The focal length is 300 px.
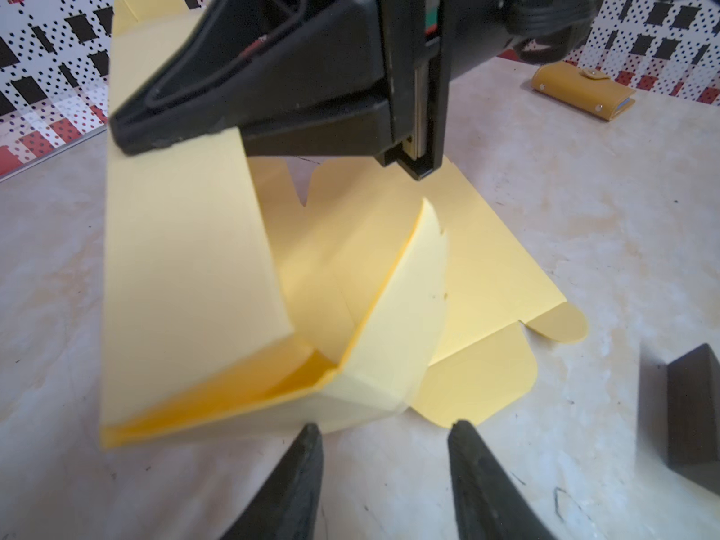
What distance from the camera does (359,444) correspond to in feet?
0.532

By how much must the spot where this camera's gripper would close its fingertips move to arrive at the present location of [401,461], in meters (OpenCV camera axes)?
(0.014, 0.042, 0.062)

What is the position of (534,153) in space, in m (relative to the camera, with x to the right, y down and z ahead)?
(0.183, -0.114, 0.301)

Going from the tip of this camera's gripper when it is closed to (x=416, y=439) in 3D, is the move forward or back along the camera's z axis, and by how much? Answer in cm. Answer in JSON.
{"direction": "forward", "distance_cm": 6.7}

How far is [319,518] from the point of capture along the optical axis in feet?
0.480

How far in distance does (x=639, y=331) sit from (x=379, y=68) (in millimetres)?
223

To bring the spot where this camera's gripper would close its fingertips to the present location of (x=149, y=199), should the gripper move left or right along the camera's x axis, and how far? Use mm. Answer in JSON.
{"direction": "left", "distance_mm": 63}

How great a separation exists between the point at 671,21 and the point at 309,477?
625mm

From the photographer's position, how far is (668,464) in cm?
14.4

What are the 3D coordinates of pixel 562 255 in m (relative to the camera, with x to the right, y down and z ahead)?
(0.157, -0.010, 0.223)

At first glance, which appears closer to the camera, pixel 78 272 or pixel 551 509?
pixel 551 509

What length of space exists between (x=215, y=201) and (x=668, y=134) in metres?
0.462

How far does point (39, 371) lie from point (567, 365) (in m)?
0.319

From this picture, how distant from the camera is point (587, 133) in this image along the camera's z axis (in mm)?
318

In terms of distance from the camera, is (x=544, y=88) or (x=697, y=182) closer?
(x=697, y=182)

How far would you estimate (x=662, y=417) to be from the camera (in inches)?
6.13

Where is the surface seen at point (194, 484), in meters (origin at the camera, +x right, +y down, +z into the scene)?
(-0.081, 0.099, 0.159)

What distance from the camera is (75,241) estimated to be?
0.264 m

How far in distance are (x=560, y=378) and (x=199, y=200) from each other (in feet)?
0.655

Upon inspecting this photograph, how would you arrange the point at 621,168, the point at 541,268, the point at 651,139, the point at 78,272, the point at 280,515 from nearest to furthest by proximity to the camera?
1. the point at 280,515
2. the point at 541,268
3. the point at 78,272
4. the point at 621,168
5. the point at 651,139

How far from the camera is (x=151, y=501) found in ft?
0.516

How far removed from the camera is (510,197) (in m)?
0.264

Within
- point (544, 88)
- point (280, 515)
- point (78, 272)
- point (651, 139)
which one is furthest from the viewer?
point (544, 88)

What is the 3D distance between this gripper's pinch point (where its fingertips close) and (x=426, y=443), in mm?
80

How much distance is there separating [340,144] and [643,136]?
0.392 m

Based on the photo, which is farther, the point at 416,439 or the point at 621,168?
the point at 621,168

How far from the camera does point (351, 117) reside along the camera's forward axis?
9.6 cm
